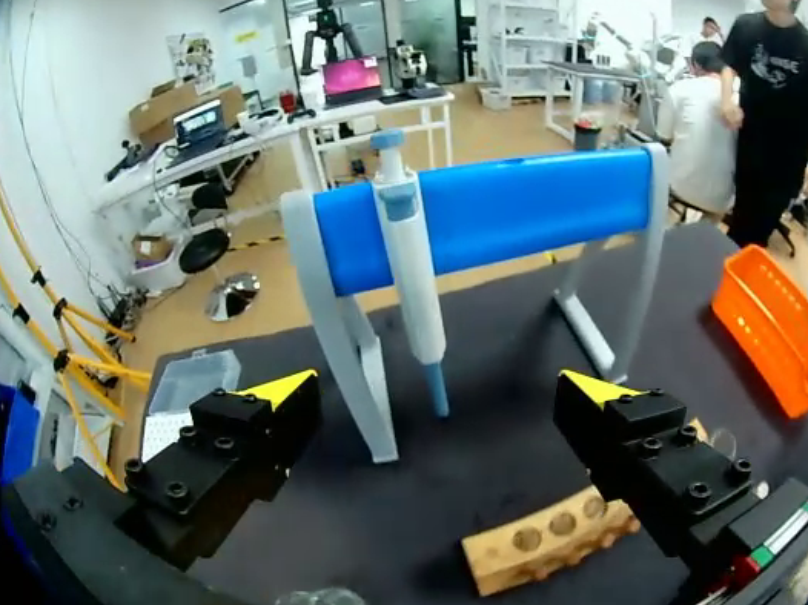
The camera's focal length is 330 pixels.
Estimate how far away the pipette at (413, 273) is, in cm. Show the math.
True size: about 2.4 cm
Opposite edges: (393, 277), (434, 270)
Apparent size = sqrt((434 - 393)^2 + (277 - 270)^2) = 42 px
Distance from the camera = focal length * true size / apparent size = 330 * 2.4 / 42 = 18.9 cm
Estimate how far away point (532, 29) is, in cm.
359.4
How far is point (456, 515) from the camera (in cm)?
24.9
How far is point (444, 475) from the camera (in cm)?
28.4
